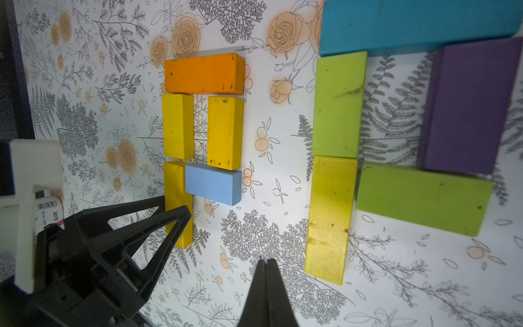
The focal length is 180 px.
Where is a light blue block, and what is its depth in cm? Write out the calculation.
Pixel: (213, 183)
Opposite edges: (210, 199), (215, 167)
Size in pixels = √((215 − 210)² + (199 − 167)²) = 32 px
Real size ≈ 3.1 cm
Distance = focal length × real size / size in pixels = 180 × 3.1 / 32 = 17.4 cm
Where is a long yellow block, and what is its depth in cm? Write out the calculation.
Pixel: (333, 170)
Opposite edges: (325, 280), (336, 157)
Size in pixels = √((336 − 325)² + (280 − 157)²) = 123 px
Real size ≈ 8.8 cm
Distance = focal length × real size / size in pixels = 180 × 8.8 / 123 = 12.9 cm
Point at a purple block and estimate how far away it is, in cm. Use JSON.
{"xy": [474, 68], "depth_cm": 9.0}
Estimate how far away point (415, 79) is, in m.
0.11
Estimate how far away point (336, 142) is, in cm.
12.3
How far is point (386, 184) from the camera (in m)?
0.11
